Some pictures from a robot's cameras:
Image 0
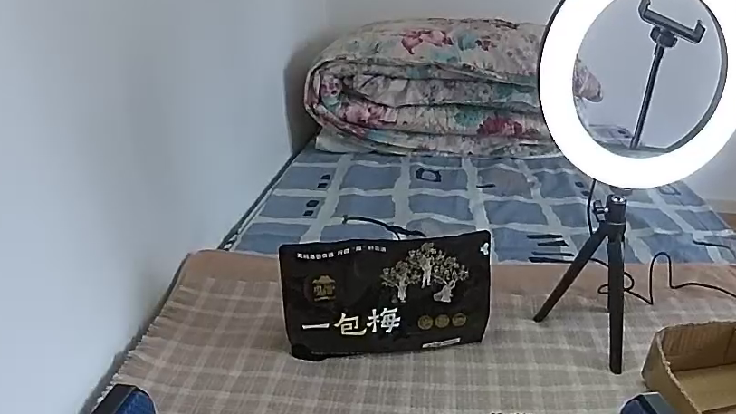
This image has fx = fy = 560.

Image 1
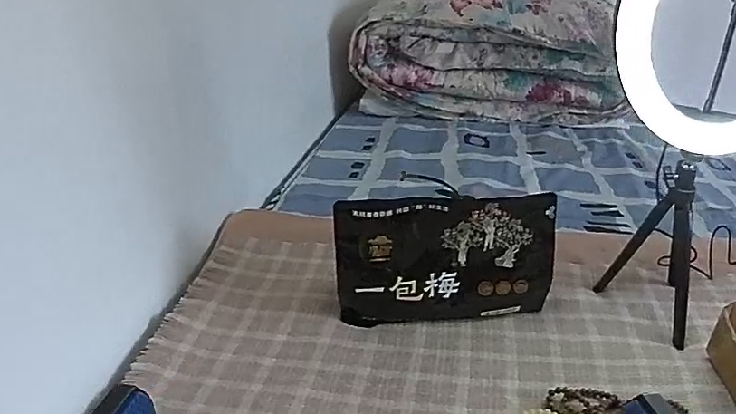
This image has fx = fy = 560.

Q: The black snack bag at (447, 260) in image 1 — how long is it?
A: 23.9cm
